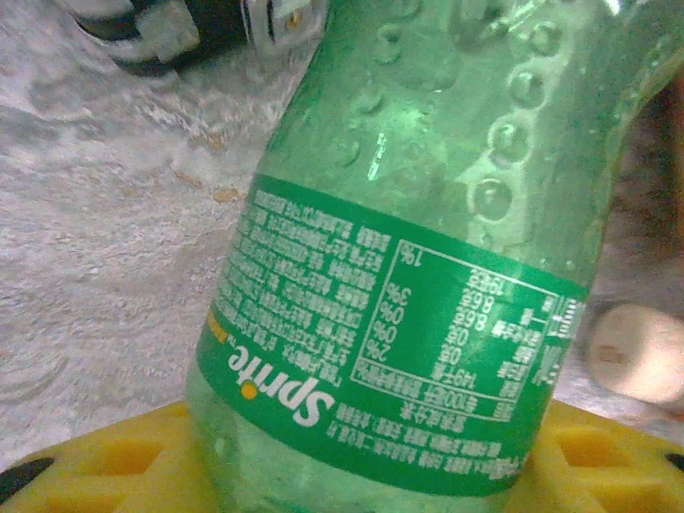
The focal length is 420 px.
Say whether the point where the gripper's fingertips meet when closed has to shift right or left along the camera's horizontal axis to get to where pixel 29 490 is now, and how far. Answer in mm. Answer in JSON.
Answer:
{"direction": "left", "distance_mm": 44}

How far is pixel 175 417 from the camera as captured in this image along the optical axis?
77 millimetres

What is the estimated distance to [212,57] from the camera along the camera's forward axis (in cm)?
13.9

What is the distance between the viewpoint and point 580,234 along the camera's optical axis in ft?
0.199

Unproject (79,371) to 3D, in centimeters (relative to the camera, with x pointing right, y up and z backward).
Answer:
(-9.1, -3.9, -14.2)

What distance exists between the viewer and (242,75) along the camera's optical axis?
0.148m

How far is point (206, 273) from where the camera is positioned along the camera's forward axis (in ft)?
0.481

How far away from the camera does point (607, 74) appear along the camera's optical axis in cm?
6.0

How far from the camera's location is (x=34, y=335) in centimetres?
14.0

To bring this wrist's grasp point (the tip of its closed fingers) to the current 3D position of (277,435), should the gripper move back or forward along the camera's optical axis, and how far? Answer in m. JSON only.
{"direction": "back", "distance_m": 0.036}

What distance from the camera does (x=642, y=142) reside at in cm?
16.8

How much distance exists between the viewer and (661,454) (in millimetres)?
62

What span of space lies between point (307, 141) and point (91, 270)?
4.61 inches

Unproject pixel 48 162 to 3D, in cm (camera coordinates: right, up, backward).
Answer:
(-10.1, 3.2, -14.0)

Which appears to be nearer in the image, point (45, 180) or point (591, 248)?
point (591, 248)

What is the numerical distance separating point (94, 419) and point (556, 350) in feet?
0.487

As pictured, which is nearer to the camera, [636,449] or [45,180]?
[636,449]

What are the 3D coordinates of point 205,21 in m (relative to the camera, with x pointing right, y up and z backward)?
(-0.038, 0.064, -0.112)

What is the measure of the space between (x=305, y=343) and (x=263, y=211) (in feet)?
0.069

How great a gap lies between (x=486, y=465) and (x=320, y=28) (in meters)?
0.139

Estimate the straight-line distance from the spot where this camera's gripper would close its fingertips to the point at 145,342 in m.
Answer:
0.088

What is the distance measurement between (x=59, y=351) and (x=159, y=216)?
0.186 feet

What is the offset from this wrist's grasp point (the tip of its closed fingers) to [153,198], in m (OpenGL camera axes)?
(-0.068, 0.055, -0.052)

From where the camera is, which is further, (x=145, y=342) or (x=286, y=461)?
(x=145, y=342)

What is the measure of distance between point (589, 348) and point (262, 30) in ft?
0.538
